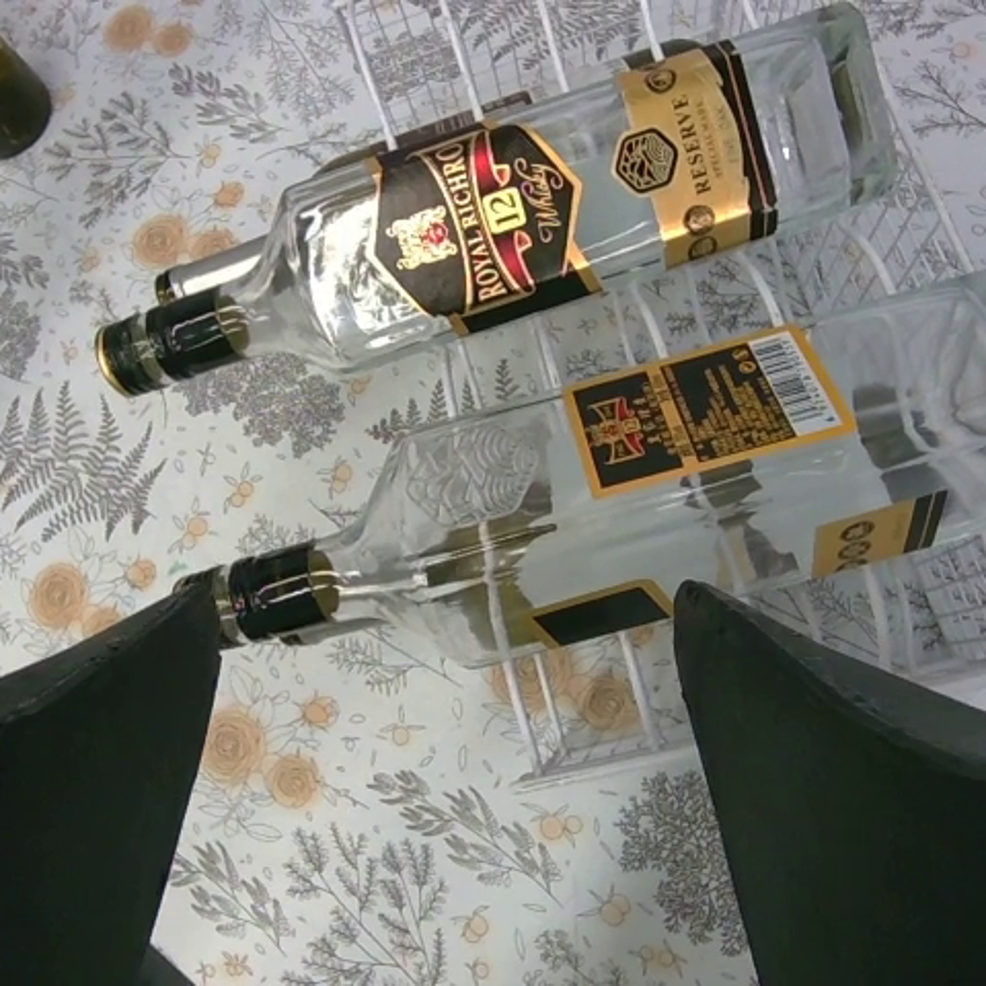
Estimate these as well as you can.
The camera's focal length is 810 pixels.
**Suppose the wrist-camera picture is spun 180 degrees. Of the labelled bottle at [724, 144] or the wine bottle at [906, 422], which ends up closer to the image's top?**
The wine bottle.

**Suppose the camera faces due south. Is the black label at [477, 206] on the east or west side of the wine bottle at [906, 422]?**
East.

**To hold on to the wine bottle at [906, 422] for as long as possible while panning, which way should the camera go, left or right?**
Right.

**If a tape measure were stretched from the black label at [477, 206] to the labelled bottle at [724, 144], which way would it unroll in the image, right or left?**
Right.

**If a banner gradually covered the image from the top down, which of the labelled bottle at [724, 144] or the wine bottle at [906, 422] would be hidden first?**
The labelled bottle.

